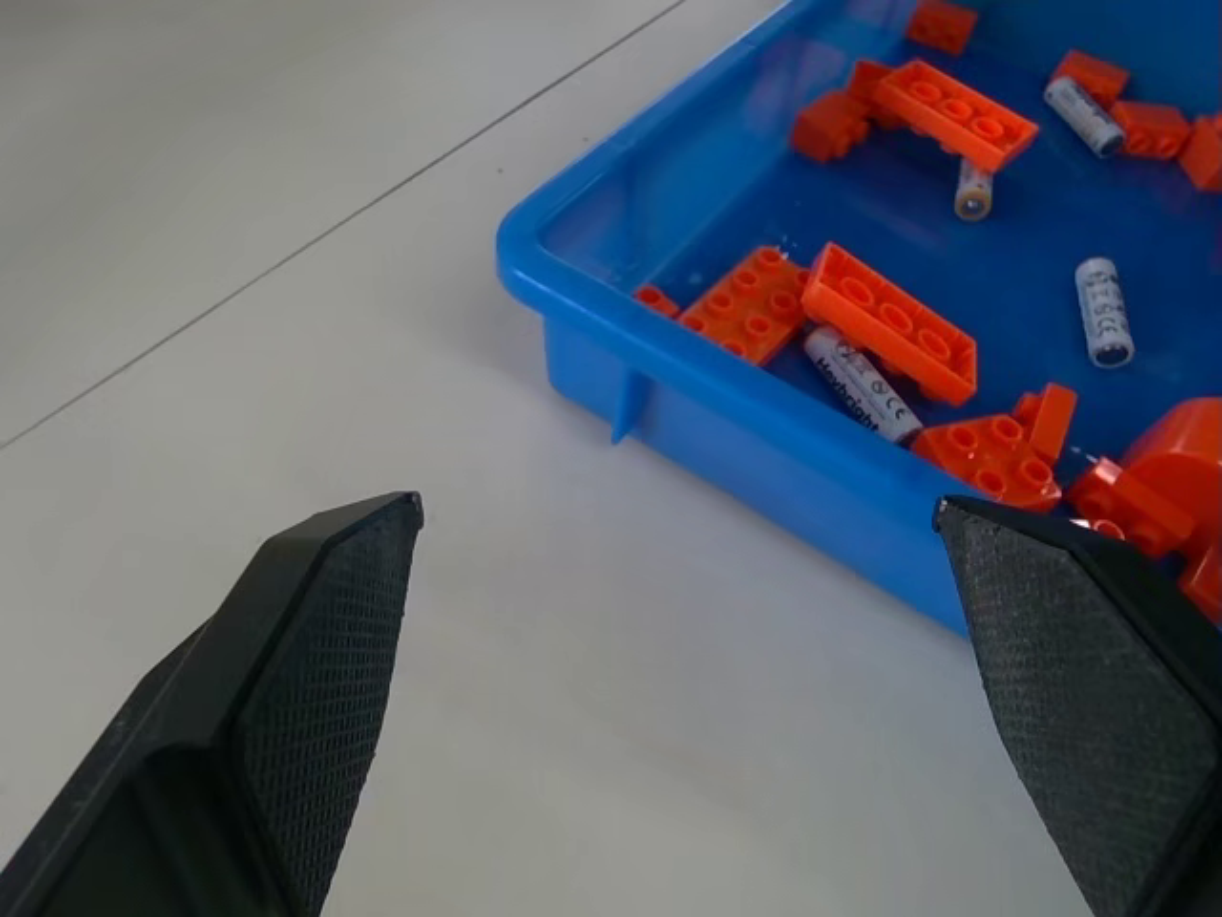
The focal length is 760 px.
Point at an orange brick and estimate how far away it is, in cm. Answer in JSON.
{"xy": [1156, 128], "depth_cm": 32.4}
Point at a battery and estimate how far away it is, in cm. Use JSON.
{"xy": [875, 405], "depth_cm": 22.6}
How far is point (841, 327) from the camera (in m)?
0.23
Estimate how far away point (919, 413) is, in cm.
23.9
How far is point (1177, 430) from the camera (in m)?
0.21
